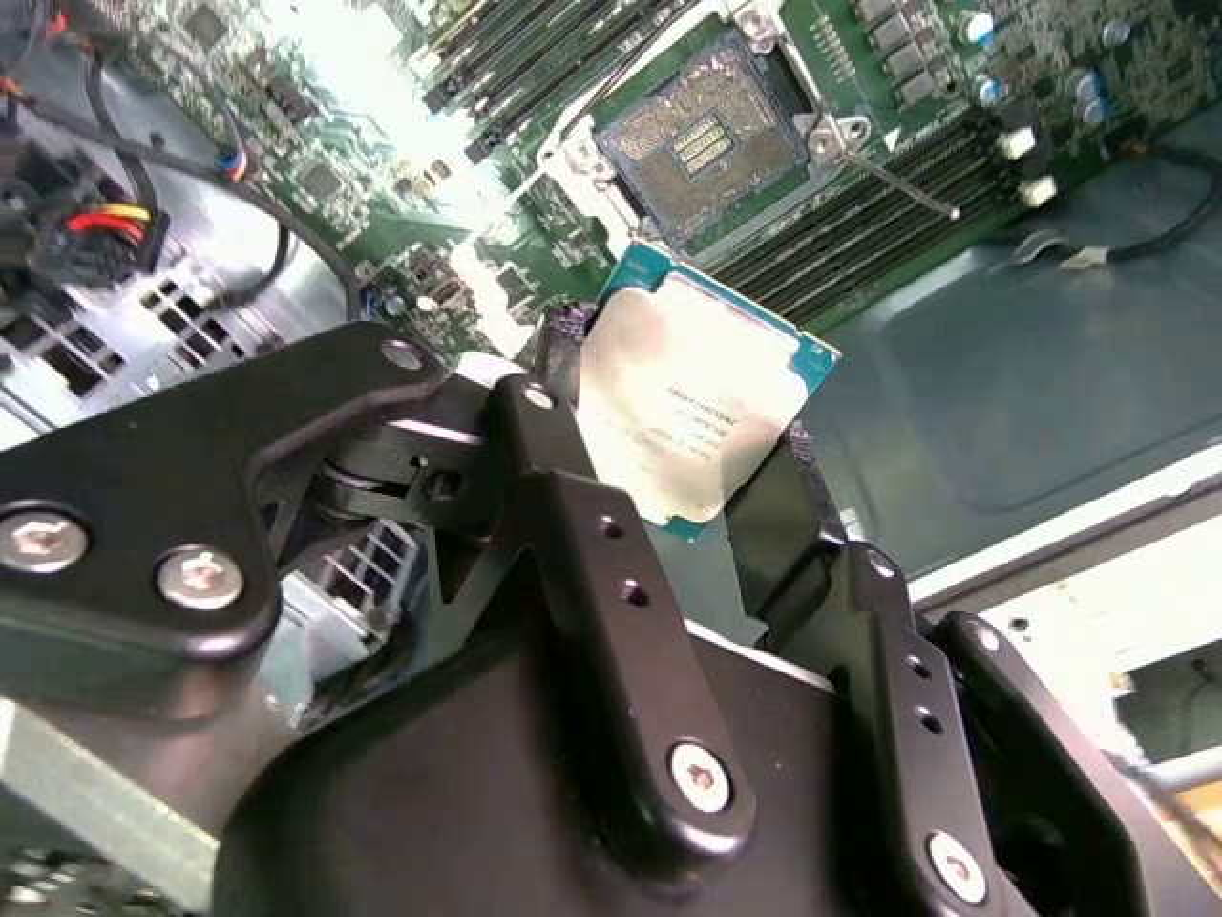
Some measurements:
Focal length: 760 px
Hey, how wide's the dark square socket at x=711, y=144, in centimetres?
=> 5.8 cm
Check which of the cpu at x=697, y=392 and the dark square socket at x=711, y=144 is farther from the camera.
=> The dark square socket
